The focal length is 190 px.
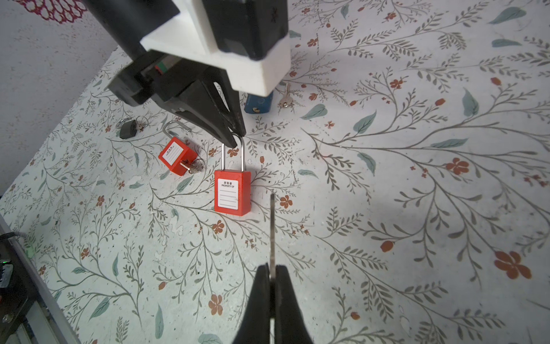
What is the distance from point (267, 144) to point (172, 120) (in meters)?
0.195

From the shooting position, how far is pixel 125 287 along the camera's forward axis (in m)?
0.246

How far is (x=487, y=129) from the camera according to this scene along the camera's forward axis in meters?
0.179

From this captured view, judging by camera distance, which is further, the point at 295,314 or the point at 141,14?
the point at 141,14

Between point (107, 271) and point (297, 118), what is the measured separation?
0.326 m

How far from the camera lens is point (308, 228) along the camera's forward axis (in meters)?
0.198

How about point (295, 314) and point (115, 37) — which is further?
point (115, 37)

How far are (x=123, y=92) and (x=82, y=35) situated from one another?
2.289ft

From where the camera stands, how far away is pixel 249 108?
275 millimetres

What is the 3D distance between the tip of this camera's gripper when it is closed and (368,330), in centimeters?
12.2

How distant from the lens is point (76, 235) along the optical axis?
31.5 centimetres

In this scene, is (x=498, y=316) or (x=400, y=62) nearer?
(x=498, y=316)

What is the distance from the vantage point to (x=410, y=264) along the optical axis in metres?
0.161

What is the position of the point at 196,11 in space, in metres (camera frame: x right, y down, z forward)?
(-0.035, -0.066, 0.088)

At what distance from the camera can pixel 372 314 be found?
0.157 m

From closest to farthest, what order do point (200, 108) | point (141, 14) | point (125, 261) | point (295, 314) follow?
1. point (295, 314)
2. point (141, 14)
3. point (200, 108)
4. point (125, 261)

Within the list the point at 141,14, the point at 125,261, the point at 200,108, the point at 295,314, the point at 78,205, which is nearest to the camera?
the point at 295,314

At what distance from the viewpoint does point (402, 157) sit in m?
0.194

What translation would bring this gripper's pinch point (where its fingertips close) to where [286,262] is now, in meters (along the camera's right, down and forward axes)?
(0.014, 0.040, 0.099)

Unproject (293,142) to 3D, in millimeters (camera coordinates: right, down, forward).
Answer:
(25, -28, 244)

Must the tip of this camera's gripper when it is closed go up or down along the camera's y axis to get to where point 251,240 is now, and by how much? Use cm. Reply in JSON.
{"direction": "down", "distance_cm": 2.6}

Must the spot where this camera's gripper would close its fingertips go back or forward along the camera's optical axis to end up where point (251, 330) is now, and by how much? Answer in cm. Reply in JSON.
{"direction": "back", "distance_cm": 3.5}

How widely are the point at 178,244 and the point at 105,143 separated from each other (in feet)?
0.984

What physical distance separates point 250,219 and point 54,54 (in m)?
0.725

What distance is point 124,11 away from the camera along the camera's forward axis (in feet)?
0.394

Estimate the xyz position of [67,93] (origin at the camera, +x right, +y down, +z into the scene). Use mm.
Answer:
(-595, -196, 557)

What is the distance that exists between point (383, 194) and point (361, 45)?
0.648 feet
